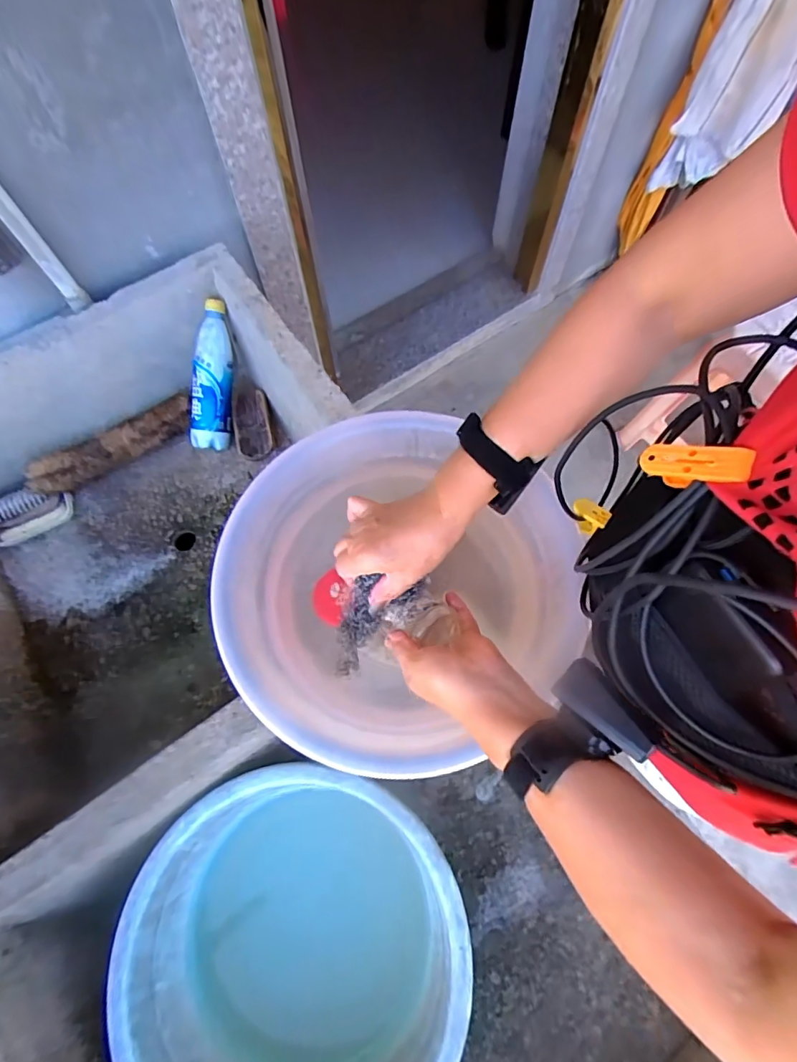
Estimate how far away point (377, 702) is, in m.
0.449
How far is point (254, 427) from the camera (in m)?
0.794
